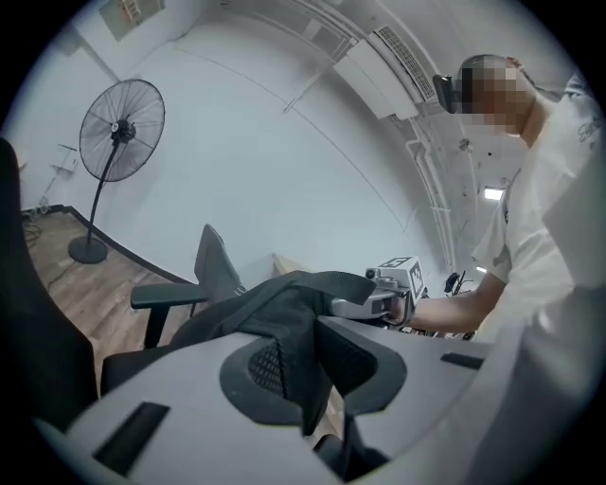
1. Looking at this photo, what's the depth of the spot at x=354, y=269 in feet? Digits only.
6.7
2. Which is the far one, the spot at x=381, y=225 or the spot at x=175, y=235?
spot at x=381, y=225
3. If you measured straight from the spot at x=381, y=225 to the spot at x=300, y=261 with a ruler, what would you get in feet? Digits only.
4.5
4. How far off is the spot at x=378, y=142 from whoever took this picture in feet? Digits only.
5.4
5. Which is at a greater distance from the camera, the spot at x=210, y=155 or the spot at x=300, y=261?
spot at x=300, y=261
